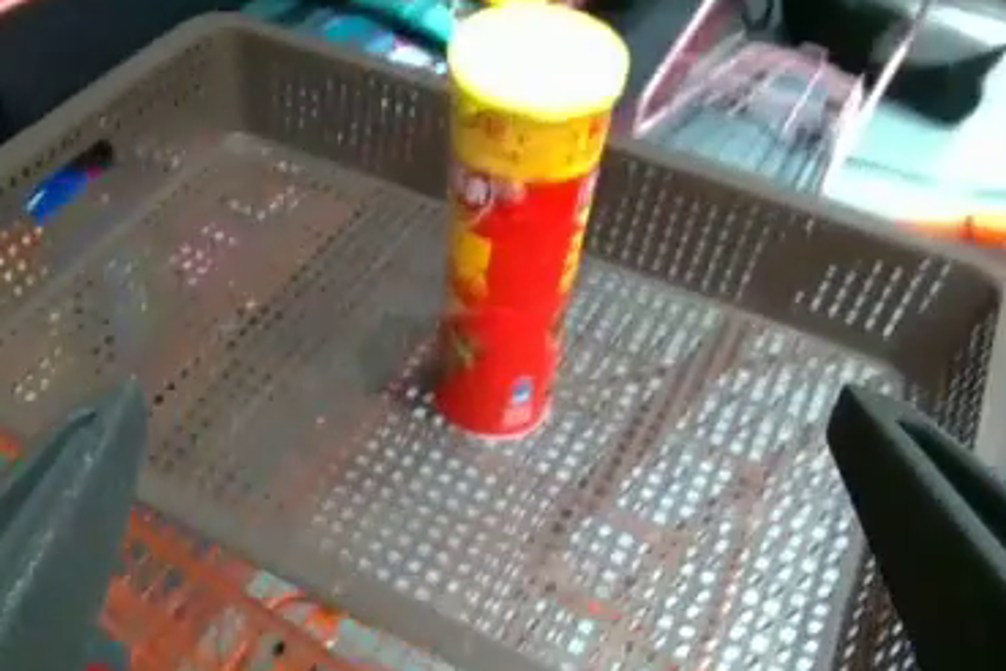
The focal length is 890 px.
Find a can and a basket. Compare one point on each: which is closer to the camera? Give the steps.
Can: at (535, 55), depth: about 34.0 cm
Basket: at (620, 560), depth: about 44.2 cm
Compare the depths: 34.0 < 44.2
Closer to the camera: can
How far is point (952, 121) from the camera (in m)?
1.958
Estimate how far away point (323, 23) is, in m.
1.072
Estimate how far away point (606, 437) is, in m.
0.485
